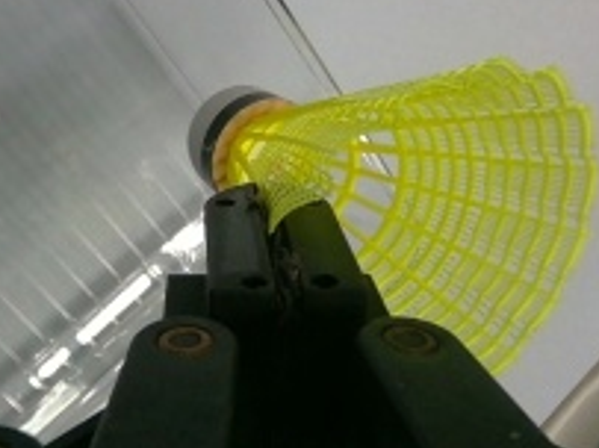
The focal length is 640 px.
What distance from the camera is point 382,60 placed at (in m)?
0.251

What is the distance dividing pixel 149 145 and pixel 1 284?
0.065m

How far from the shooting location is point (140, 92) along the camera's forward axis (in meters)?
0.204

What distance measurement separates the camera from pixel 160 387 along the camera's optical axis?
0.215ft

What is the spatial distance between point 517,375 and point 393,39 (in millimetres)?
165

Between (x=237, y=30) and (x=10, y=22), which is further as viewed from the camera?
(x=237, y=30)

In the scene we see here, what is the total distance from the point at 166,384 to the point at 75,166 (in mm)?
146

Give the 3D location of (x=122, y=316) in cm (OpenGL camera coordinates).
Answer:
(-6.0, -3.2, -21.1)

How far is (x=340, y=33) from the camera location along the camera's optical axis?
0.789ft

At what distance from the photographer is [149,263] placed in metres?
0.214

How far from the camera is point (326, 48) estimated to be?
238mm

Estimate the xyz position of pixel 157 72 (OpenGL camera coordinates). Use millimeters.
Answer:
(-47, 50, -206)

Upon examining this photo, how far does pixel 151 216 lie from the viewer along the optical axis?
21.2 centimetres

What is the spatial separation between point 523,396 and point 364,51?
179mm

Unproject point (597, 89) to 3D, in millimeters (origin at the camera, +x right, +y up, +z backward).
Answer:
(133, 61, -313)

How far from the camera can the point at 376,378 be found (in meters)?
0.072

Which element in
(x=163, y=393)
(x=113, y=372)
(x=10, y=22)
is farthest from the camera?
(x=113, y=372)

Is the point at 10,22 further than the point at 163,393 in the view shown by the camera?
Yes

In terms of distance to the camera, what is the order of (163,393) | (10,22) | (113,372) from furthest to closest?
(113,372), (10,22), (163,393)

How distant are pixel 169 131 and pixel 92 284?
5.7cm

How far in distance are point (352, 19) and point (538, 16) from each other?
9.4cm

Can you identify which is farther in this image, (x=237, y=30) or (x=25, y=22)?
(x=237, y=30)

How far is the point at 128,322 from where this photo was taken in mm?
213
